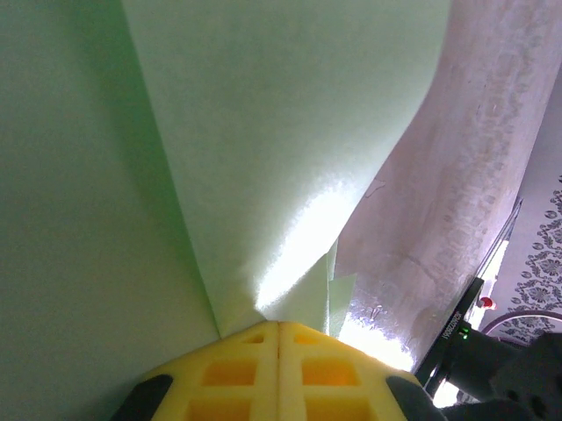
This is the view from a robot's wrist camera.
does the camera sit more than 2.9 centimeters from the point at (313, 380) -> yep
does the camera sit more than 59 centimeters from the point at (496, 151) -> nope
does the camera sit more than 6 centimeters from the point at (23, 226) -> nope
